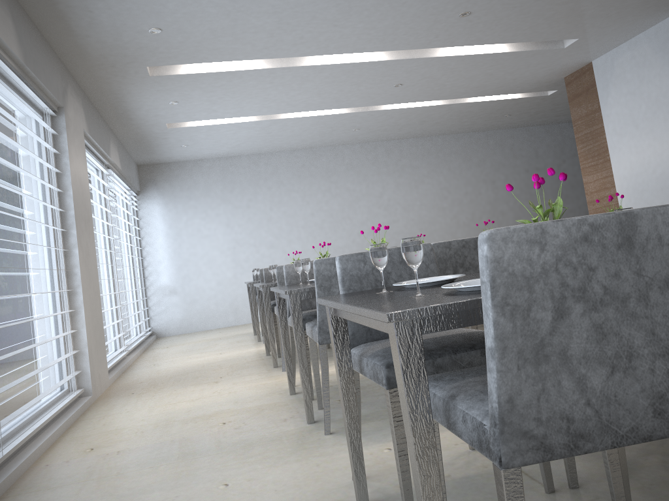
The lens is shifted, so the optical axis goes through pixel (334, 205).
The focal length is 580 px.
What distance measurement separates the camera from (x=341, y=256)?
6.66ft

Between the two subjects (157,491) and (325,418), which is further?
(325,418)

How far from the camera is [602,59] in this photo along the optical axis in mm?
6181

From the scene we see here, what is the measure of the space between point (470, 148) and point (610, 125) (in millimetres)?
3388

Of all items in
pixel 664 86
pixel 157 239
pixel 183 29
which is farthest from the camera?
pixel 157 239

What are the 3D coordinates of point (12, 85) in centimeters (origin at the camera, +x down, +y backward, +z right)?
(-72, -349, -195)

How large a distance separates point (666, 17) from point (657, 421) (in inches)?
213

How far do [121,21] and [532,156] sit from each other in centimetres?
755

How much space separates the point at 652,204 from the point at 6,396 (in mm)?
5653

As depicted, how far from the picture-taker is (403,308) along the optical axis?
111cm

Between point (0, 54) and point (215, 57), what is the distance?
1809 mm

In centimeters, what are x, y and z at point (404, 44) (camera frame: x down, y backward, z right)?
(-139, -499, 61)

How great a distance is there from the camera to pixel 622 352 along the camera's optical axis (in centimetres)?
95

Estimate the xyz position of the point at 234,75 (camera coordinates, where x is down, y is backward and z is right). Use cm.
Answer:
(-116, -517, -90)

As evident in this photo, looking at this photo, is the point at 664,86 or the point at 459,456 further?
the point at 664,86

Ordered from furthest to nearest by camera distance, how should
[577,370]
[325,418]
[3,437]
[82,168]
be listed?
[82,168] > [3,437] > [325,418] > [577,370]

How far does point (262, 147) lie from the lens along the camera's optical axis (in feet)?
27.6

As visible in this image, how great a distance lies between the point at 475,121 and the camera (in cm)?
865

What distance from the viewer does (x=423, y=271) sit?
208 cm

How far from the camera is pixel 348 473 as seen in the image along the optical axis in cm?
203

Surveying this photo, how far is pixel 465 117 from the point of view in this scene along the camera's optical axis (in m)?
8.27

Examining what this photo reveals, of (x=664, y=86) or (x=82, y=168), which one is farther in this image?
(x=664, y=86)

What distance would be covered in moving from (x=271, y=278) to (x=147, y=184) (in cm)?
387
